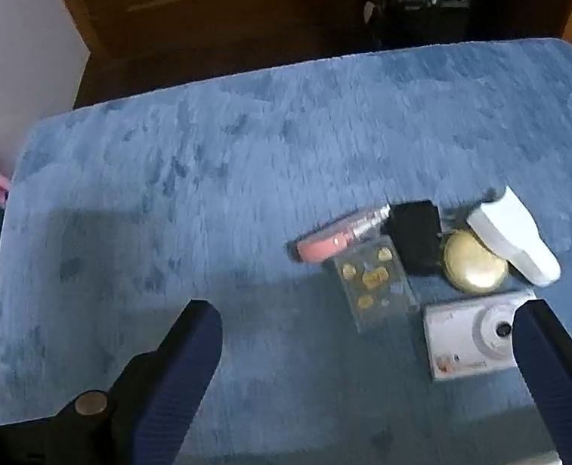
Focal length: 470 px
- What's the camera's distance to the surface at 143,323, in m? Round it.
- About 0.37 meters
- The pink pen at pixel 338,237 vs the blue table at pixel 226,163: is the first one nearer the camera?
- Yes
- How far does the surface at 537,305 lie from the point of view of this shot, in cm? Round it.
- About 10 centimeters
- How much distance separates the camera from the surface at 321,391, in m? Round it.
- About 0.33 meters
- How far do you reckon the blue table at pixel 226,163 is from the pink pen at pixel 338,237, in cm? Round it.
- About 14 centimeters
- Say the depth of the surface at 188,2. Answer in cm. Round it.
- About 128 centimeters
